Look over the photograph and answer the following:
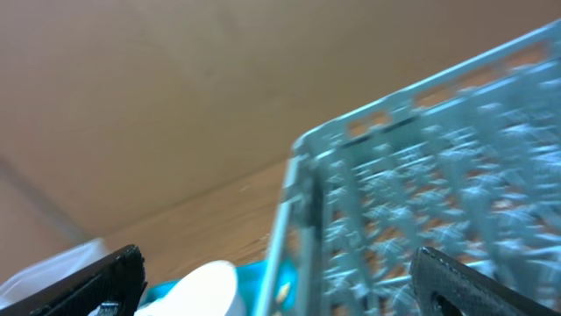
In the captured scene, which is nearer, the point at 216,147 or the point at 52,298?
the point at 52,298

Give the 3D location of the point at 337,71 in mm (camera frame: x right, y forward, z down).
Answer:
(118, 566, -170)

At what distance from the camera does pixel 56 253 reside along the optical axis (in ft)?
3.031

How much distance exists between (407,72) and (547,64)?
22.9 centimetres

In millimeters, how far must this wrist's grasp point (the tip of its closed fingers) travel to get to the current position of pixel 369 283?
202

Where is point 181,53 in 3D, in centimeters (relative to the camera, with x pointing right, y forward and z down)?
(-20.3, 60.0, -21.8)

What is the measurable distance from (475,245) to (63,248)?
1.157 m

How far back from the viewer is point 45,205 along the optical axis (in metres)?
0.898

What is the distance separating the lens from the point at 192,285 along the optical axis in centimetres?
37.2

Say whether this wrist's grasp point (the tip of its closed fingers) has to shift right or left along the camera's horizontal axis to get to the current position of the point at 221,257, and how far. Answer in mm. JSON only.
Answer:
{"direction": "left", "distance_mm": 93}

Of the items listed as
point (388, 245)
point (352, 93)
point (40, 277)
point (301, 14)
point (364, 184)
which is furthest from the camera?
point (40, 277)

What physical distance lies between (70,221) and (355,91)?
3.150 ft

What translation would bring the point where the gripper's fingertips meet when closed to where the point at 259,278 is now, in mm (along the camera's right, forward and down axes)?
(-25, 281, 126)

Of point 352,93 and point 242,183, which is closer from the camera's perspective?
point 352,93

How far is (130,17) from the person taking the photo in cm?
58.3

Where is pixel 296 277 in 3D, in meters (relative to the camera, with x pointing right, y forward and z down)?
(0.017, 0.258, 0.110)

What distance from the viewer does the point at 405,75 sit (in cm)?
54.8

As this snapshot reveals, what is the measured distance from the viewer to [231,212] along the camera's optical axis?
58.6 cm

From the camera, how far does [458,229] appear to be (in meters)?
0.263

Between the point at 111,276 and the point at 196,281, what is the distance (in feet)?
1.084

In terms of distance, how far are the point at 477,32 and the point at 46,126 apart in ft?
3.306

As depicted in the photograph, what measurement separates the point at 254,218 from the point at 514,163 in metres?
0.379

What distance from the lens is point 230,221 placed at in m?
0.556

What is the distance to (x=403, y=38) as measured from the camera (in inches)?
20.42

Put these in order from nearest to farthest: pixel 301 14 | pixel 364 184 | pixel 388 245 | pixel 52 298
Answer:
pixel 52 298
pixel 388 245
pixel 364 184
pixel 301 14

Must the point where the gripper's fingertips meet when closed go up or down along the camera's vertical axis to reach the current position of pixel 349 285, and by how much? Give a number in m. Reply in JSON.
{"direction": "down", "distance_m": 0.092}
